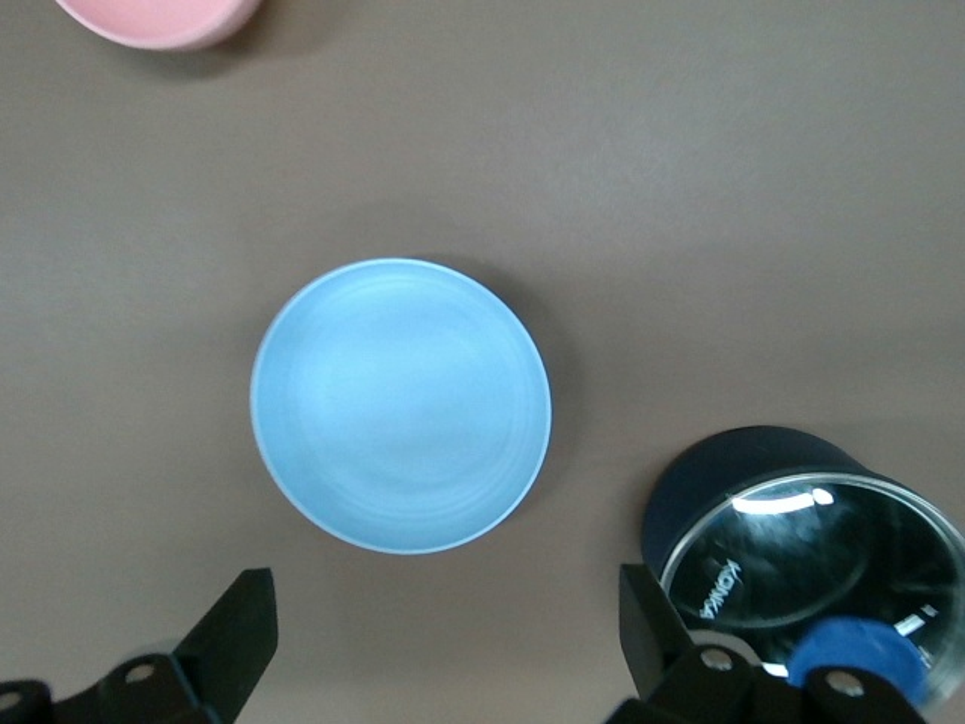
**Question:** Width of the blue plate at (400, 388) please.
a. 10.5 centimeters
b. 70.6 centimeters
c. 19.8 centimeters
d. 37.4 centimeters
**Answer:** c. 19.8 centimeters

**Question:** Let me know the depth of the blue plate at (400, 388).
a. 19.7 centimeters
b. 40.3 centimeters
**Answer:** b. 40.3 centimeters

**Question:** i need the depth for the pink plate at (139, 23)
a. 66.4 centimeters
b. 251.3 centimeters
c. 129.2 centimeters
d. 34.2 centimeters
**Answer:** d. 34.2 centimeters

